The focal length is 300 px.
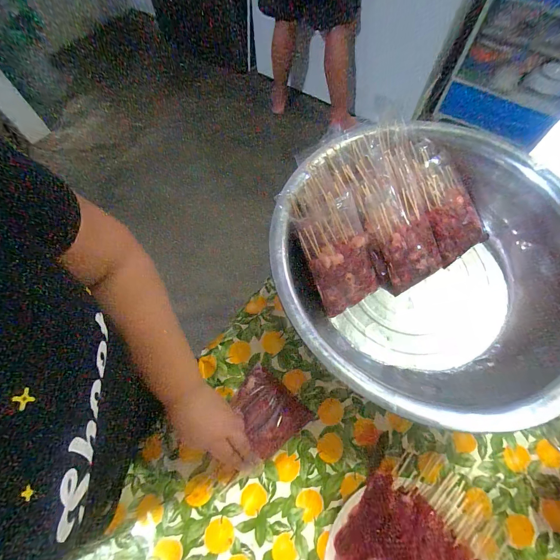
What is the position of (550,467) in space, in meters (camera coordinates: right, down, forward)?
(0.485, 0.333, 0.521)

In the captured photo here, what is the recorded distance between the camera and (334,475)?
0.526 meters

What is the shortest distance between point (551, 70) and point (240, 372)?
196.9 cm

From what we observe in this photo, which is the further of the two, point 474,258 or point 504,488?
point 474,258

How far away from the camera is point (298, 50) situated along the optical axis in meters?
0.325

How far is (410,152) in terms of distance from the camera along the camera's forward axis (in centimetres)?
61.2

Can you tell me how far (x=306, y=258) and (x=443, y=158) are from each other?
1.224ft

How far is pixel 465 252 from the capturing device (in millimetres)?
676

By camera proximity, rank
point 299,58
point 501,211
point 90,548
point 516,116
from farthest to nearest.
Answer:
1. point 516,116
2. point 501,211
3. point 90,548
4. point 299,58

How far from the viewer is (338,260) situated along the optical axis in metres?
0.587

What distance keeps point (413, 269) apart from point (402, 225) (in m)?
0.098

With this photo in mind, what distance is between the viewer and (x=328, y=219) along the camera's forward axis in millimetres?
579

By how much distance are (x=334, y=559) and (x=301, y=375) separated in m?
0.277

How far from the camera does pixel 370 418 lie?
22.26 inches

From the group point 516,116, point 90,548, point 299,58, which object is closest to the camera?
point 299,58

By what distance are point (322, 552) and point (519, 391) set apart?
0.414m

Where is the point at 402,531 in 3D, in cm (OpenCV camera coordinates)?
(18.4, 37.5, 44.7)

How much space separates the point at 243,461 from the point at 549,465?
0.544 metres

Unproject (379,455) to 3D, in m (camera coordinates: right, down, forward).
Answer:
(0.181, 0.314, 0.534)

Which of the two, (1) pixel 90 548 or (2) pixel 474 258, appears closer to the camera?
(1) pixel 90 548

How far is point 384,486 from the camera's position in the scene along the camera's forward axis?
49.9 centimetres

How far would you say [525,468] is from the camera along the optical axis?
0.523 meters
